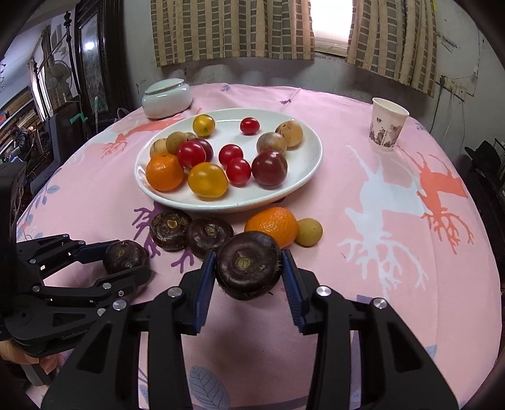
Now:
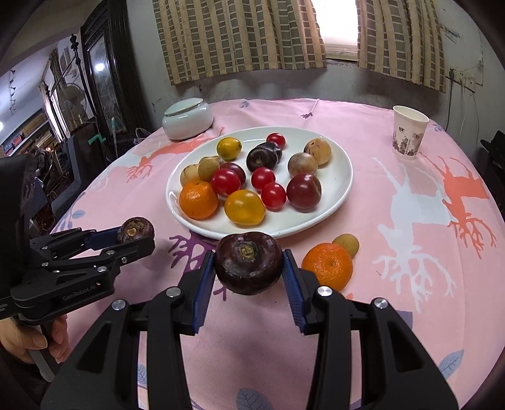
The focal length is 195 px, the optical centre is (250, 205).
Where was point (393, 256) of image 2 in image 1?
[360, 240]
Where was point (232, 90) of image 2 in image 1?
[216, 75]
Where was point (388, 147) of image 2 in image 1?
[365, 137]
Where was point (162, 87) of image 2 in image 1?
[148, 68]
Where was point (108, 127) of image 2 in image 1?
[90, 106]
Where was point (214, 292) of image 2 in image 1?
[171, 264]
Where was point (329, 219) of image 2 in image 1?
[292, 198]
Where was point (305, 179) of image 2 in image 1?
[271, 156]
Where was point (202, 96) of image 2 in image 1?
[185, 79]
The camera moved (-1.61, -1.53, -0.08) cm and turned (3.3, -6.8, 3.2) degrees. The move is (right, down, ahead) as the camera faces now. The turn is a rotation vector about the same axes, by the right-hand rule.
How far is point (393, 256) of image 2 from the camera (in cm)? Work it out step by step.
Match in image 1: (360, 240)
Lens distortion: too large to triangulate
Depth ≈ 15.5 cm
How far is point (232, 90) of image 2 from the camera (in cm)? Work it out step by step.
Match in image 1: (216, 75)
Lens distortion: too large to triangulate
Depth ≈ 100.0 cm
